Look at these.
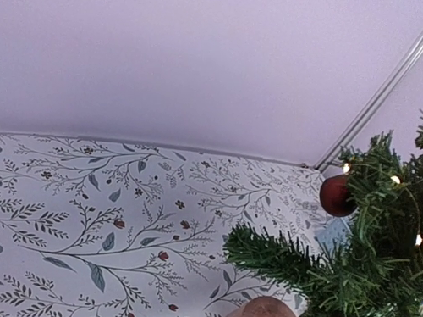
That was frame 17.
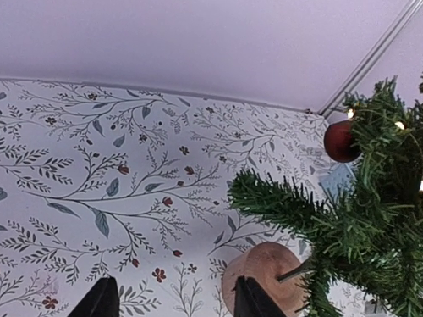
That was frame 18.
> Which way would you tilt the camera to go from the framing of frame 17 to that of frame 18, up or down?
down
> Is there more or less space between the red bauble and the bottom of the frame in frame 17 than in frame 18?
less
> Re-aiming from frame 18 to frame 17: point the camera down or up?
up
